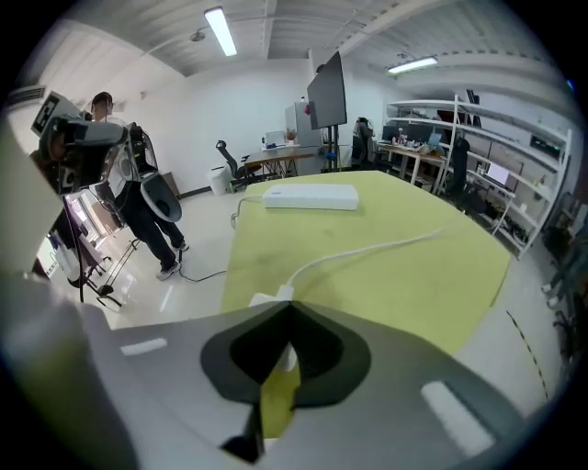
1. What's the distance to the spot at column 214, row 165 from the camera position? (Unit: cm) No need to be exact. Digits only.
274
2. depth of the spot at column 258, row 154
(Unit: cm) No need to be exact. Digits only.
145
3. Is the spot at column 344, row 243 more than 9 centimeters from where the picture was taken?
yes
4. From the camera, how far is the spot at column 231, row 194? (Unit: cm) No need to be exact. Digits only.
268
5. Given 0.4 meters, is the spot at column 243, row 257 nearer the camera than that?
yes
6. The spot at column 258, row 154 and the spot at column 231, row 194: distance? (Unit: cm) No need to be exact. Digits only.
152
